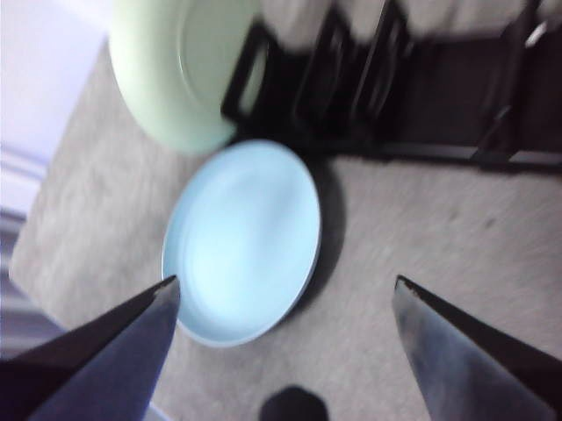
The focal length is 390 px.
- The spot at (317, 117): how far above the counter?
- Around 4.4 cm
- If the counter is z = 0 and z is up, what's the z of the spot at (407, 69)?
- Around 1.6 cm
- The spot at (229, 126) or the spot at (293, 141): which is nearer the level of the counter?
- The spot at (293, 141)
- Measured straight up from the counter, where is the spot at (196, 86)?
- Around 11.1 cm
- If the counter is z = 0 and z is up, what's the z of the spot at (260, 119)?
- Around 2.0 cm
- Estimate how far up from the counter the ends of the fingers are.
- Around 18.3 cm
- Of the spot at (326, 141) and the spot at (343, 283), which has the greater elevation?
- The spot at (326, 141)
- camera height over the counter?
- Around 29.2 cm
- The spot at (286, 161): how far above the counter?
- Around 1.8 cm
